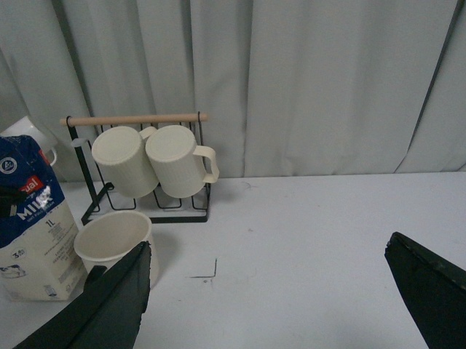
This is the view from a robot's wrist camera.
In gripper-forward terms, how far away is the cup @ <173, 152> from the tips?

That'd be 304 mm.

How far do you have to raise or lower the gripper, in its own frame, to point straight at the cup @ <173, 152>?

It's 107 mm down in the gripper's frame.

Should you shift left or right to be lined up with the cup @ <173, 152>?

My answer: left.

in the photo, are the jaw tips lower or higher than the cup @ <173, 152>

The jaw tips are lower in the photo.

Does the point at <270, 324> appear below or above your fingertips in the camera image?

The point at <270, 324> appears below the fingertips in the camera image.

